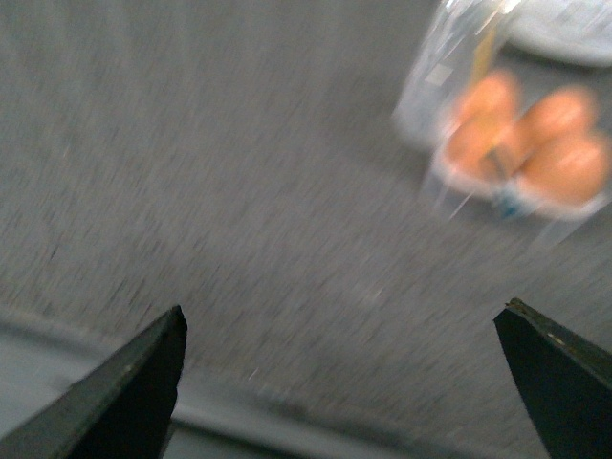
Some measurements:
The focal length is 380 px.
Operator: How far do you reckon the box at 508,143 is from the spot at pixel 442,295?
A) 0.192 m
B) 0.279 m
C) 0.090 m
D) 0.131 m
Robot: C
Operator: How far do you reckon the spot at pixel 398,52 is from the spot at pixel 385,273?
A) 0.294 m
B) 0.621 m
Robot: A
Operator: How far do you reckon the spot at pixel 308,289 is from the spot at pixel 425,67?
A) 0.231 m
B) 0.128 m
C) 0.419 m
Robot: B
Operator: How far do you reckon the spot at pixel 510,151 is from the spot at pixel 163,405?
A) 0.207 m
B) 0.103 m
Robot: A
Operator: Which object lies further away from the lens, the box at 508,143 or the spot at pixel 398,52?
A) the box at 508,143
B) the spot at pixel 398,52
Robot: B
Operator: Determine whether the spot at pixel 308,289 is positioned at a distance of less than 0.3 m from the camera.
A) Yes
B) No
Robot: A
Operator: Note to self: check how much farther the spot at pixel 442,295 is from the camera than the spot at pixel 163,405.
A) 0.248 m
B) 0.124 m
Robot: B
